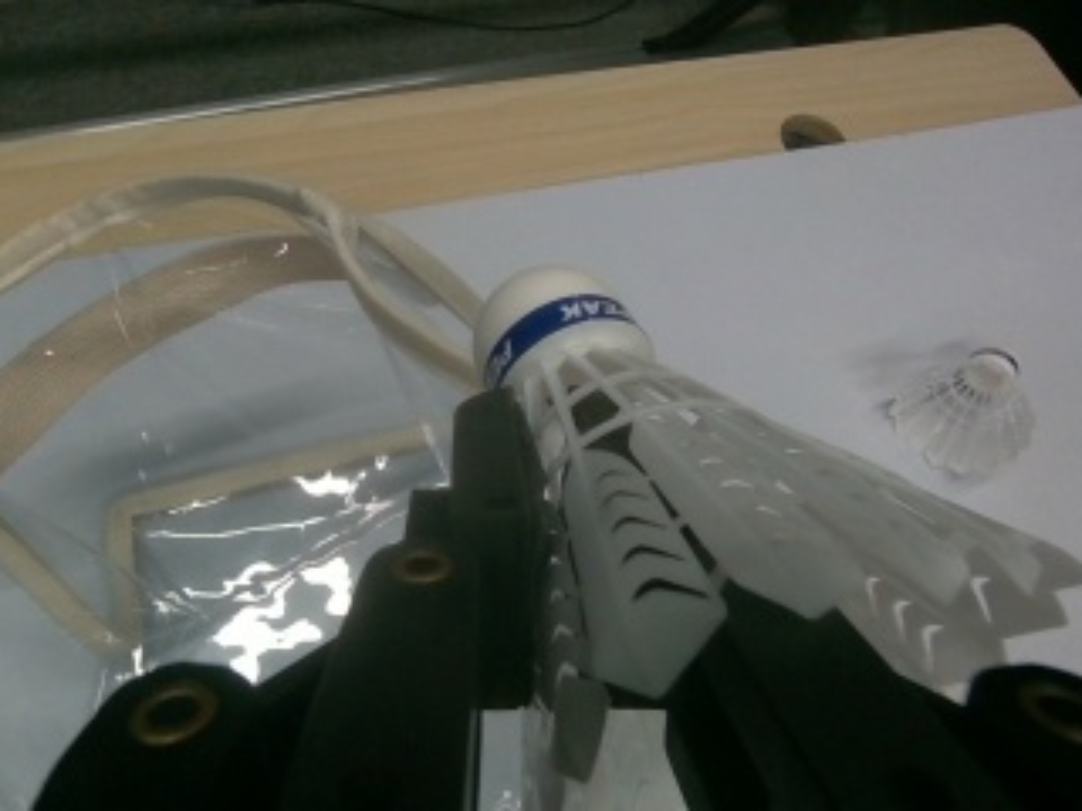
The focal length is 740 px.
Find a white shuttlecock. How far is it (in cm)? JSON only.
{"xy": [961, 413], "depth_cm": 40.7}
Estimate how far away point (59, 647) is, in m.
0.303
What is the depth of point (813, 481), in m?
0.086
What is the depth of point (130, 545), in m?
0.314
